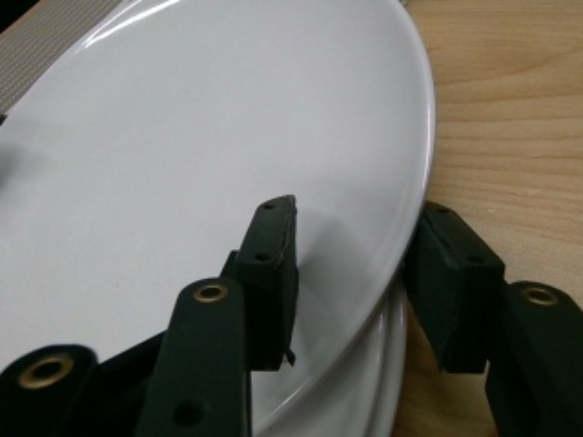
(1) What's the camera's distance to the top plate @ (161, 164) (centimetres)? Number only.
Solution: 17.6
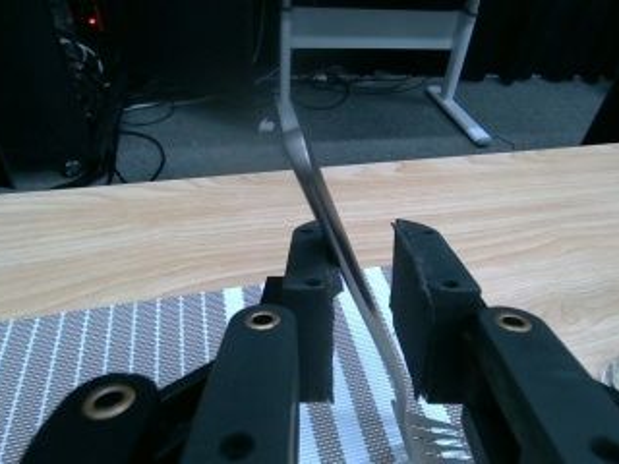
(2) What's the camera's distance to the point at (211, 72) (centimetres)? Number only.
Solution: 148.5
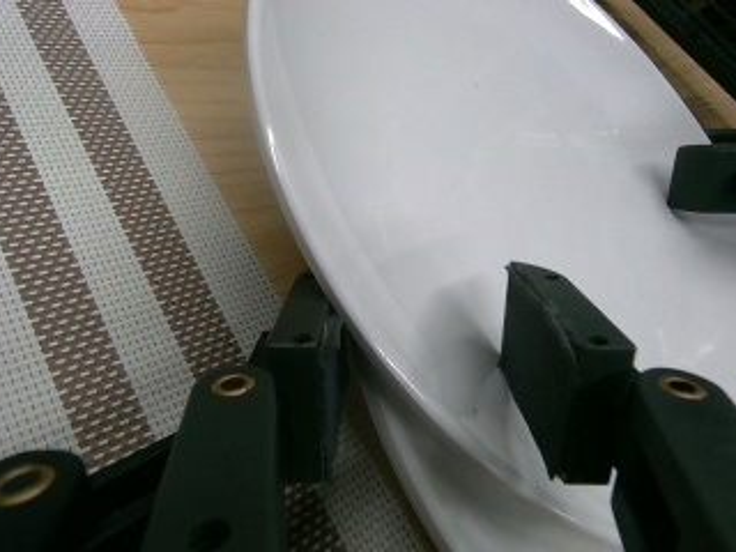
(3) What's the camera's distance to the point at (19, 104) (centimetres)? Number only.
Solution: 11.9
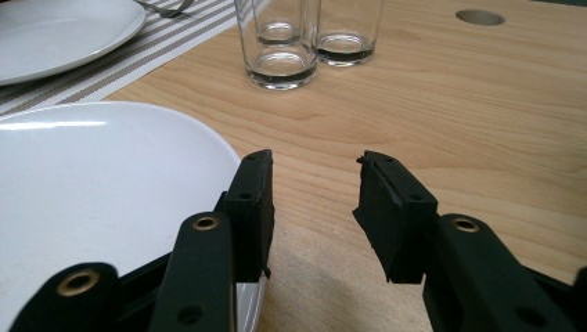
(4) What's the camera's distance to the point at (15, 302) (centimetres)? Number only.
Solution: 11.6
